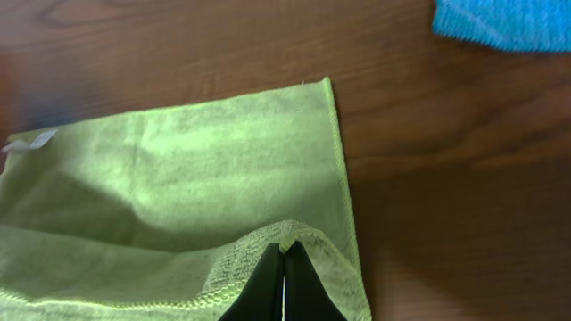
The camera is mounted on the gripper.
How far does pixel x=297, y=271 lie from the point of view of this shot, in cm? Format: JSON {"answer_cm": 7.1}
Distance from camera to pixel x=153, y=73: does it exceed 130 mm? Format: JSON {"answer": true}
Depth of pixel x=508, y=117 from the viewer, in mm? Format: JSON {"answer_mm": 172}
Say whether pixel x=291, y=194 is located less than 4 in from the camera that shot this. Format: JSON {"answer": false}
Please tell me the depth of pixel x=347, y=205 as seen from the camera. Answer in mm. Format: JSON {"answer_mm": 178}
